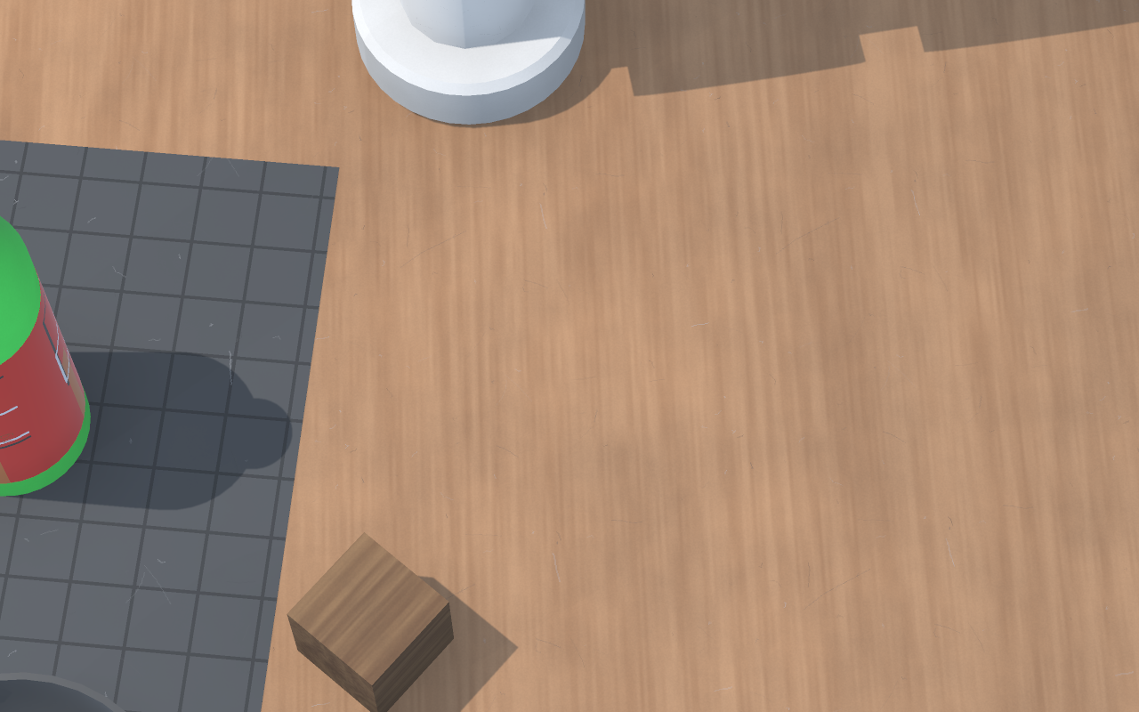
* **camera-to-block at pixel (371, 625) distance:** 3.8 feet
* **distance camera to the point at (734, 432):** 4.1 feet
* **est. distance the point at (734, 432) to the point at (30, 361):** 1.0 feet
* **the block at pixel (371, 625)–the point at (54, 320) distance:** 0.6 feet
